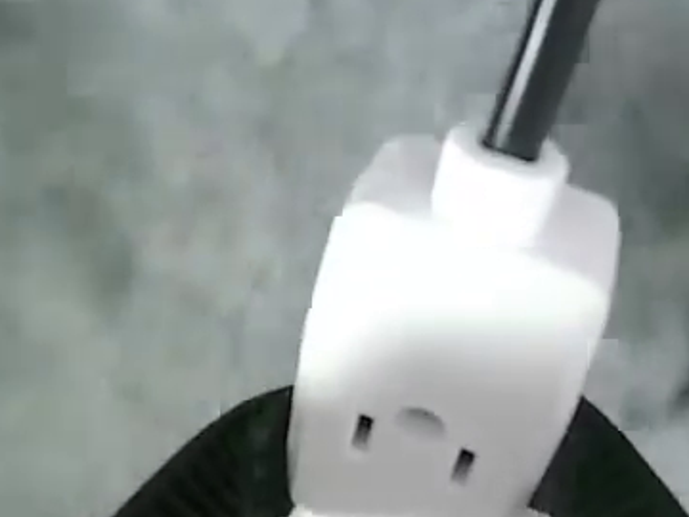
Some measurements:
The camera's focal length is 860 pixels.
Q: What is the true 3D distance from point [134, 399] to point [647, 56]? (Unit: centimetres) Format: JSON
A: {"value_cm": 11.1}
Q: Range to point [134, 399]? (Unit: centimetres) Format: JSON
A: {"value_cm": 16.9}
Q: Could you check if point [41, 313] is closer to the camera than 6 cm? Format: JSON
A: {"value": false}
